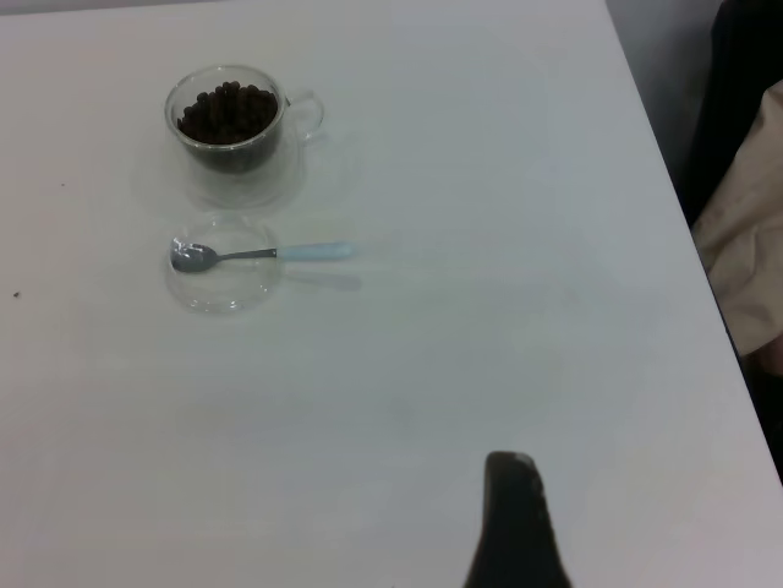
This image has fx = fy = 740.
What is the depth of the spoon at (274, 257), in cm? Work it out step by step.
Actual size: about 13.2 cm
Edge pixels: (170, 257), (346, 257)
Size in the image = 346 - 170 = 176 px
Depth = focal length * actual size / size in the image = 740 * 13.2 / 176 = 55.5 cm
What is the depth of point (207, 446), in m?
0.491
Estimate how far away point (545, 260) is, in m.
0.564
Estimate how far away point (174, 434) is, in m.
0.495
